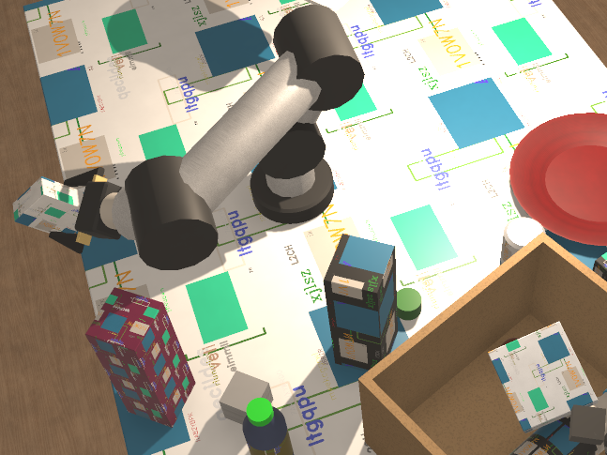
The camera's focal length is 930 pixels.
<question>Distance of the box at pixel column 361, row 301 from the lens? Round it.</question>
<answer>109 cm</answer>
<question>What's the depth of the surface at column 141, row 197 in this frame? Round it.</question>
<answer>111 cm</answer>
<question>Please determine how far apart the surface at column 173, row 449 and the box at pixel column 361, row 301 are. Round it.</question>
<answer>32 cm</answer>
